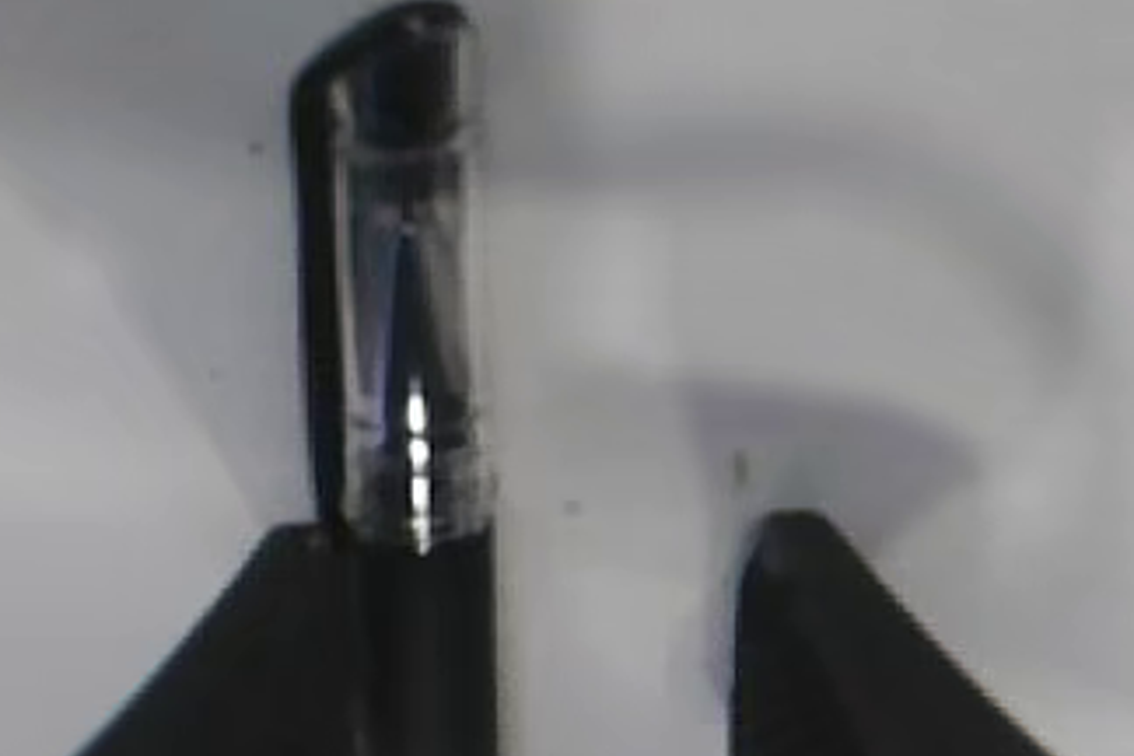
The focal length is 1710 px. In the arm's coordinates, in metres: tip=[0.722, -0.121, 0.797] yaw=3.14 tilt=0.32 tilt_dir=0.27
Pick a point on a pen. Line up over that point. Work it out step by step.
Pen: at (404, 491)
Going straight down, the gripper lands at: (536, 568)
Gap right in the image ≈ -0.006 m
Gap up in the image ≈ 0.012 m
Image right, in the arm's axes = (cos(yaw), sin(yaw)) = (cos(3.14), sin(3.14)) = (-1.000, 0.002)
Image up, in the arm's axes = (-sin(yaw), cos(yaw)) = (-0.002, -1.000)
Move = gap right × image right + gap up × image up = -0.006 × (-1.000, 0.002) + 0.012 × (-0.002, -1.000) = (0.006, -0.012) m
Target = tip + move = (0.722, -0.121) + (0.006, -0.012) = (0.728, -0.133) m
Length of the move = √(0.006² + (-0.012)²) = 0.013 m
Already lined up (within 0.02 m)? 0.013 < 0.02, so yes
